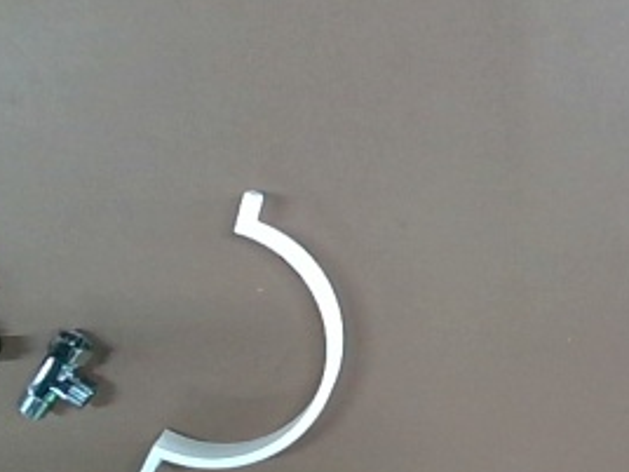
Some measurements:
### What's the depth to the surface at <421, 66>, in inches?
22.1 in

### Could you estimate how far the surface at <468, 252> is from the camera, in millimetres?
570 mm

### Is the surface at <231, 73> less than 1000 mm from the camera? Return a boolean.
True

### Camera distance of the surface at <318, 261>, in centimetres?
58.5 cm

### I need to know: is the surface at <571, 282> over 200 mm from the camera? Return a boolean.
True

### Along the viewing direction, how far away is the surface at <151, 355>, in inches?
24.0 in

